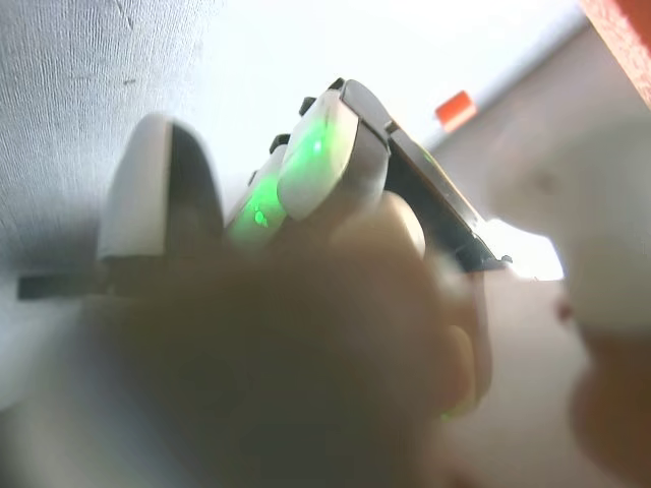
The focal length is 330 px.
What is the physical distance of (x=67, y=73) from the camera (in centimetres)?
9.0

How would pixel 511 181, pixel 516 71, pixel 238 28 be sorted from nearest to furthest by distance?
1. pixel 238 28
2. pixel 516 71
3. pixel 511 181

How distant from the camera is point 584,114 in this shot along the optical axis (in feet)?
0.983

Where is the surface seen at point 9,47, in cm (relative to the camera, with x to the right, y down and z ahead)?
(-8.1, -5.0, 7.6)

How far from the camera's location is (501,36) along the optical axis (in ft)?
0.704

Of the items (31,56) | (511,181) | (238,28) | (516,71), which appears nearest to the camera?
(31,56)

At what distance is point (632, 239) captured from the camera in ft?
1.083

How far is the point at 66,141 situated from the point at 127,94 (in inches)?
1.13

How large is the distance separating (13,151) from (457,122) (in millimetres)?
292

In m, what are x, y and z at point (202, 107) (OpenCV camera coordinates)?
(-0.057, -0.059, 0.133)

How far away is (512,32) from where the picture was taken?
217mm

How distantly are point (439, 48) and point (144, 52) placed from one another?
157 mm

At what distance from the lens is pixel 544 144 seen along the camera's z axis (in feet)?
1.092

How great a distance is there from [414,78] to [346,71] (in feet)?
0.215

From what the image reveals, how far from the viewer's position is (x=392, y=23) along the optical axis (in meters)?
0.146

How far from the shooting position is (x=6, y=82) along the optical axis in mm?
83

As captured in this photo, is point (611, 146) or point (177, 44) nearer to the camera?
point (177, 44)

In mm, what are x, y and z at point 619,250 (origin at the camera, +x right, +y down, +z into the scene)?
(286, -3, 339)

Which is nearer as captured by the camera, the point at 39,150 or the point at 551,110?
the point at 39,150

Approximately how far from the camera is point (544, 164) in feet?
1.120

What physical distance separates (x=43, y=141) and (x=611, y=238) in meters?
0.443

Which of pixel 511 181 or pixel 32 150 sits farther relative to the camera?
pixel 511 181

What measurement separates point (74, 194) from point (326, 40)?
125 millimetres
